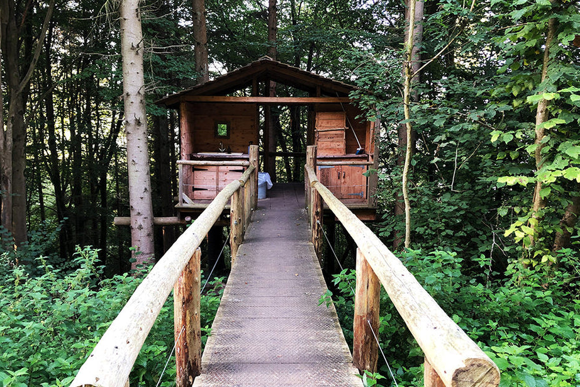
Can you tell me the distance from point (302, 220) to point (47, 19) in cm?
921

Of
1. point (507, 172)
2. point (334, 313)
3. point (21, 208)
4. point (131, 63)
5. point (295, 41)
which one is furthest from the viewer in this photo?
point (295, 41)

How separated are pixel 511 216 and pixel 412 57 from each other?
4.82 metres

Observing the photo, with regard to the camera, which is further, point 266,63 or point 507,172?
point 266,63

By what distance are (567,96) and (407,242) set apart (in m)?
2.98

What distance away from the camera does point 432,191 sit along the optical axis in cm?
813

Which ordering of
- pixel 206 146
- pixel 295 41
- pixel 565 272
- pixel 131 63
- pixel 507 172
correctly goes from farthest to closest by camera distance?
1. pixel 295 41
2. pixel 206 146
3. pixel 131 63
4. pixel 507 172
5. pixel 565 272

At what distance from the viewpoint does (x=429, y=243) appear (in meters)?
7.37

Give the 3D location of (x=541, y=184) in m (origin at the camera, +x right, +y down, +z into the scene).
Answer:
(3.21, -0.11, 4.85)

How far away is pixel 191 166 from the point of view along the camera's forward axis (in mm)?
9897

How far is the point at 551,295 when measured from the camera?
14.7ft

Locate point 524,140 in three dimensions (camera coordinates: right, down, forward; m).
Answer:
(3.98, -0.90, 6.43)

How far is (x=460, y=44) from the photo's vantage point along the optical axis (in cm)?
1059

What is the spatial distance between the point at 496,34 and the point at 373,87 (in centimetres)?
294

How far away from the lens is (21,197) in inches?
425

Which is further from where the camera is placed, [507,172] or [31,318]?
[507,172]

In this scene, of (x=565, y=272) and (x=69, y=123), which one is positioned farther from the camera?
(x=69, y=123)

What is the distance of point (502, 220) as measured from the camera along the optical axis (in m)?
7.25

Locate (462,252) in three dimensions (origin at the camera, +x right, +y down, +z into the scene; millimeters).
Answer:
(3662, 1243, 8106)

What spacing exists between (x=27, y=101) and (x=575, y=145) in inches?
875

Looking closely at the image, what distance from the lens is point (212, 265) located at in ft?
41.2

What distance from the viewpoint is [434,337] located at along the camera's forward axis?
1.40 metres

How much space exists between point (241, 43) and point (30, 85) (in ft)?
35.6
